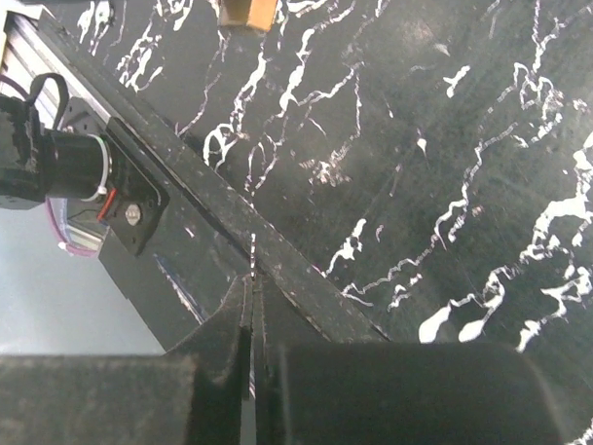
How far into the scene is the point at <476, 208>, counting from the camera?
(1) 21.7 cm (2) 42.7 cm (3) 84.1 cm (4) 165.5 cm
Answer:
1
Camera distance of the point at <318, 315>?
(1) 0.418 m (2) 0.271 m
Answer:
2
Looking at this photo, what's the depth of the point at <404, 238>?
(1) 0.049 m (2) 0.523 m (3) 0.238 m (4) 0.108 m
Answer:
3
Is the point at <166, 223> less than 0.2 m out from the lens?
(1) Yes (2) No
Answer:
2
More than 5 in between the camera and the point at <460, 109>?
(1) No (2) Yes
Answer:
2
